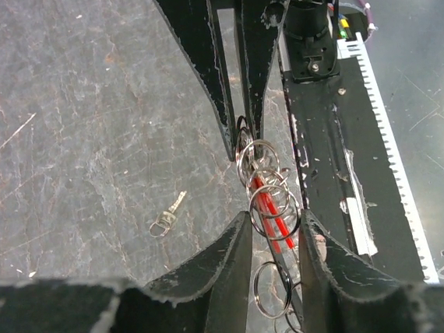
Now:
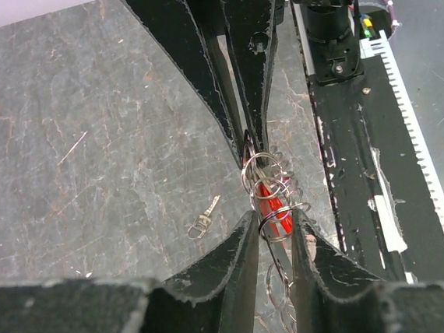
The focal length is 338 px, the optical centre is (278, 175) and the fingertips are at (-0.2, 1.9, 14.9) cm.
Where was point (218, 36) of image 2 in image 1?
[218, 10]
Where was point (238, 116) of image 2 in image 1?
[232, 101]
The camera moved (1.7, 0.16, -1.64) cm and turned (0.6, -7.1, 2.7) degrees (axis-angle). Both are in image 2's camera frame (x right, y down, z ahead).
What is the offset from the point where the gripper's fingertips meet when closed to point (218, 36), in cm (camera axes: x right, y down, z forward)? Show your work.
Match in image 1: (218, 10)
Lens distortion: small
With the camera's turn undone = (218, 10) rotated by (-0.6, 7.1, -2.7) degrees = (253, 19)
Parallax in x = 253 − 218 = 35 px
Pixels from centre = 253 − 278 = -25 px
Depth = (focal length × move right − pixels from centre × move ahead) ÷ parallax = (338 × 1.7 − (-25) × (-1.64)) ÷ 35 = (574.6 − 41) ÷ 35 = 533.6 ÷ 35 = 15.2 cm
Right of the camera = (x − centre x) × depth ÷ focal length = (218 − 278) × 15.2 ÷ 338 = -2.7 cm
Down from the camera = (y − centre y) × depth ÷ focal length = (36 − 175) × 15.2 ÷ 338 = -6.3 cm
Offset = (right, down, depth) − fingertips = (-2.7, -6.3, 15.2) − (-0.2, 1.9, 14.9) = (-2.5, -8.2, 0.3) cm
Would the fingertips close on that exact spot? no
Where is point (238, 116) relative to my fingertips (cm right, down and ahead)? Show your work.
Match in image 1: (232, 101)
Lens distortion: small
With the camera's turn undone = (232, 101) rotated by (-0.6, 7.1, -2.7) degrees = (271, 107)
Parallax in x = 271 − 238 = 33 px
Pixels from centre = 271 − 278 = -7 px
Depth = (focal length × move right − pixels from centre × move ahead) ÷ parallax = (338 × 1.7 − (-7) × (-1.64)) ÷ 33 = (574.6 − 11.48) ÷ 33 = 563.12 ÷ 33 = 17.1 cm
Right of the camera = (x − centre x) × depth ÷ focal length = (238 − 278) × 17.1 ÷ 338 = -2.0 cm
Down from the camera = (y − centre y) × depth ÷ focal length = (116 − 175) × 17.1 ÷ 338 = -3.0 cm
Offset = (right, down, depth) − fingertips = (-2.0, -3.0, 17.1) − (-0.2, 1.9, 14.9) = (-1.8, -4.9, 2.2) cm
Would the fingertips close on that exact spot? no
